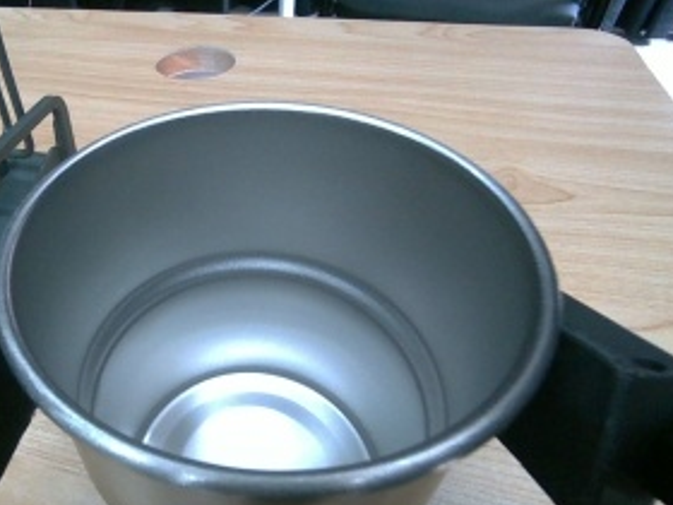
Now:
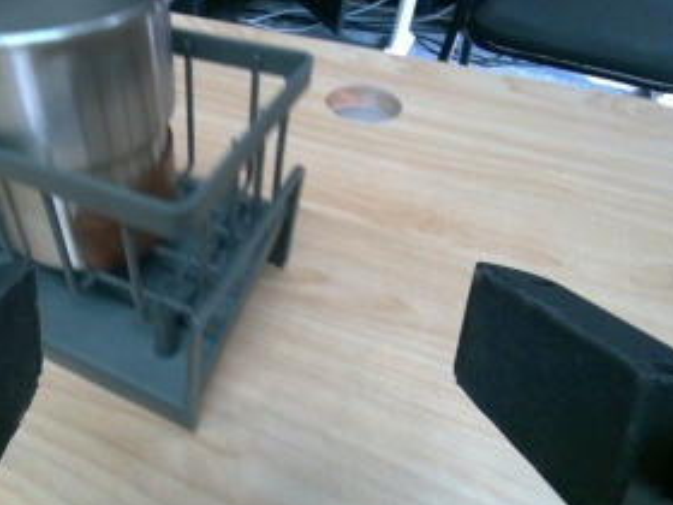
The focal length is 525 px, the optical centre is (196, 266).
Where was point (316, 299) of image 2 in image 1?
hidden
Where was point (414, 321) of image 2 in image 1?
hidden
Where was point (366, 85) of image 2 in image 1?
[200, 46]
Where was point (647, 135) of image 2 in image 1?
[478, 55]
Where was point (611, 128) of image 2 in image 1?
[444, 53]
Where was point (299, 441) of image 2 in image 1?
hidden
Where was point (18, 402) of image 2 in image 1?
on the gripper
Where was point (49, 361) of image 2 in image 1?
out of view
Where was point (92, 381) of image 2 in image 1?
out of view
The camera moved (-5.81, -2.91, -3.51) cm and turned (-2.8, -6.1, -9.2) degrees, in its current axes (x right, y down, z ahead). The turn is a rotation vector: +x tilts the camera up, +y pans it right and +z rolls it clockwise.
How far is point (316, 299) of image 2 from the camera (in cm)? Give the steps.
Match in image 1: hidden, so can't triangulate
Depth ≈ 23.3 cm
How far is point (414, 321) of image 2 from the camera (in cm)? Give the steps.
Match in image 1: hidden, so can't triangulate
Depth ≈ 22.4 cm
